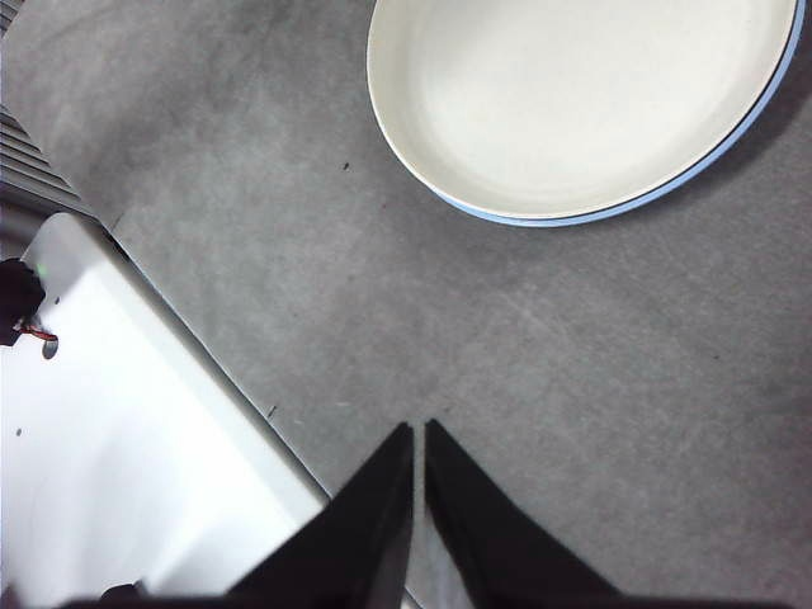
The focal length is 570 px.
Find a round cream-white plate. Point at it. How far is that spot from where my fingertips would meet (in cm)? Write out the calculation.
Where the fingertips would meet: pixel (420, 440), depth ~ 12.3 cm
Round cream-white plate: pixel (571, 102), depth ~ 29.3 cm
Forward = object depth - fingertip depth = 29.3 - 12.3 = 17.0 cm
Right of the fingertips ~ 7.8 cm
Down from the fingertips ~ -13.2 cm
Distance = sqrt(forward**2 + right**2 + down**2) = sqrt(17.0**2 + 7.8**2 + (-13.2)**2) = 22.9 cm
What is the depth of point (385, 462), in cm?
10.0
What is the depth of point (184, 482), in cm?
36.0
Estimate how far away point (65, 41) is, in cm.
54.0
